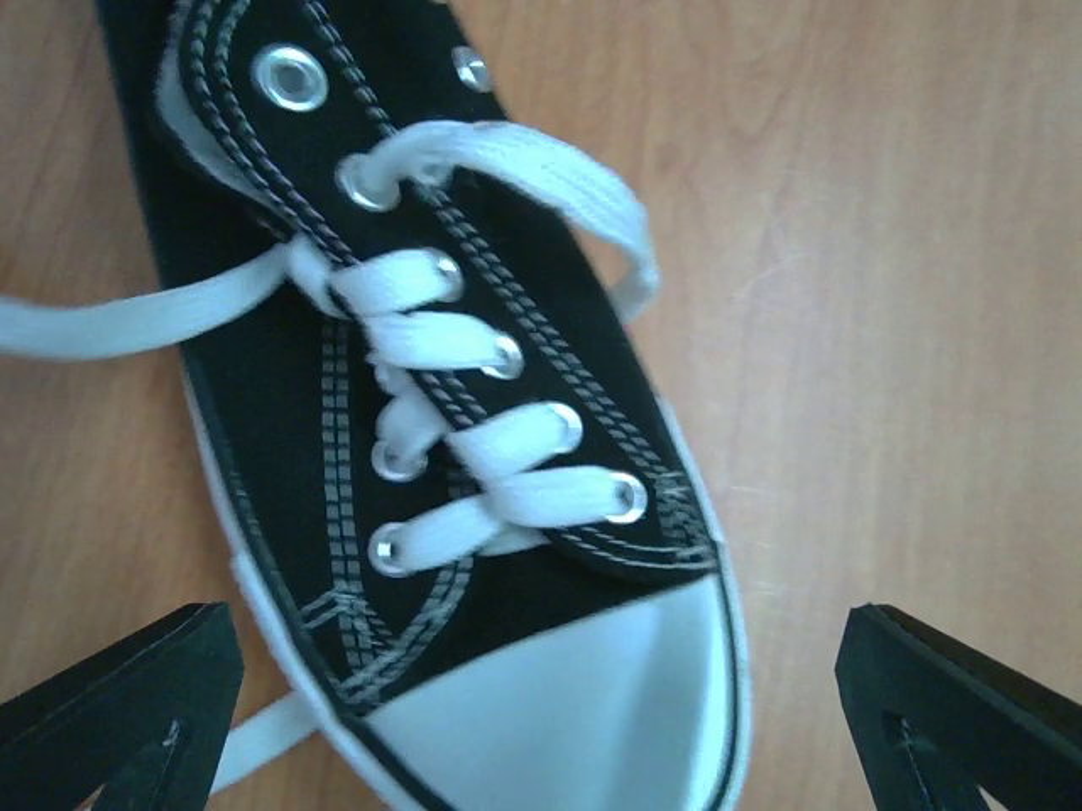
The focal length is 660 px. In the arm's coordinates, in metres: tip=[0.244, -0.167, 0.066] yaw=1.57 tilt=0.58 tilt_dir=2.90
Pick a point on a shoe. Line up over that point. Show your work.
Shoe: at (470, 524)
Where the gripper would land: (521, 622)
Offset right in the picture: about -0.009 m
Offset up in the picture: about 0.017 m
Picture right, in the arm's axes = (cos(yaw), sin(yaw)) = (cos(1.57), sin(1.57)) = (0.001, 1.000)
Picture up, in the arm's axes = (-sin(yaw), cos(yaw)) = (-1.000, 0.001)
Move = offset right * picture right + offset up * picture up = -0.009 * (0.001, 1.000) + 0.017 * (-1.000, 0.001) = (-0.017, -0.009) m
Target = tip + move = (0.244, -0.167) + (-0.017, -0.009) = (0.227, -0.176) m
Length of the move = sqrt((-0.017)^2 + (-0.009)^2) = 0.019 m
Already lined up (within 0.02 m)? 0.019 < 0.02, so yes
